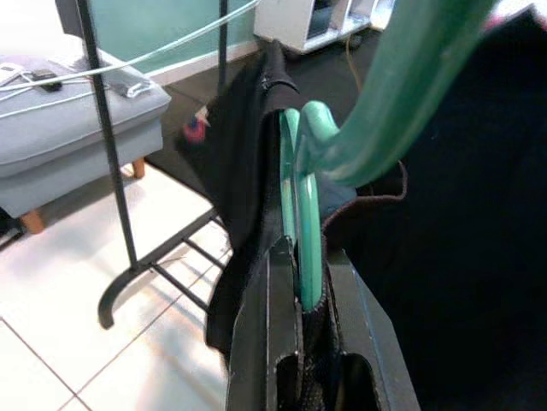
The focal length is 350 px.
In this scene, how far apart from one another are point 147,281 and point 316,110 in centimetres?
92.2

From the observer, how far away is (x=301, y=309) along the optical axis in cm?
7.0

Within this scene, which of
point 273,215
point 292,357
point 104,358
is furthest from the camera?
point 104,358

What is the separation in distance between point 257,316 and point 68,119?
926 mm

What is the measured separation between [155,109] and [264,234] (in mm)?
966

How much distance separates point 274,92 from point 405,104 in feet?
0.309

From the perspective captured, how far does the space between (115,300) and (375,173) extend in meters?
0.917

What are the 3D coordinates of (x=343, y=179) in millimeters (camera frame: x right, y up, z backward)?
(13, 4, -64)

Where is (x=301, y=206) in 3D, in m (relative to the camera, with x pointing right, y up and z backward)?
(0.007, -0.002, -0.079)

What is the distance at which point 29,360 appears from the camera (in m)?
0.736

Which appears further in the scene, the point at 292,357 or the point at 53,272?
the point at 53,272

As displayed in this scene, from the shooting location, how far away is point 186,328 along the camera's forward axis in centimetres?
82.9

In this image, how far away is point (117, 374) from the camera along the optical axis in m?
0.746

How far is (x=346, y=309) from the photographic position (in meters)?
0.069

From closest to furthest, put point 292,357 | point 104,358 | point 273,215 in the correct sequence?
1. point 292,357
2. point 273,215
3. point 104,358

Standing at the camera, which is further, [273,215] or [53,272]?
[53,272]

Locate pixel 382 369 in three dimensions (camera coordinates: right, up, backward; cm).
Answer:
(2.0, -3.1, -6.0)

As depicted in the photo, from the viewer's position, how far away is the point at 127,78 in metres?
0.971

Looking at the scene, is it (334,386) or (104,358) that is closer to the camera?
(334,386)

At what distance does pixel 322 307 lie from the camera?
71 mm

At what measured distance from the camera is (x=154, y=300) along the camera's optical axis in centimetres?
86.9

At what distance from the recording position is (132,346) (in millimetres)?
788

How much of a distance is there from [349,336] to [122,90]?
1.010 m
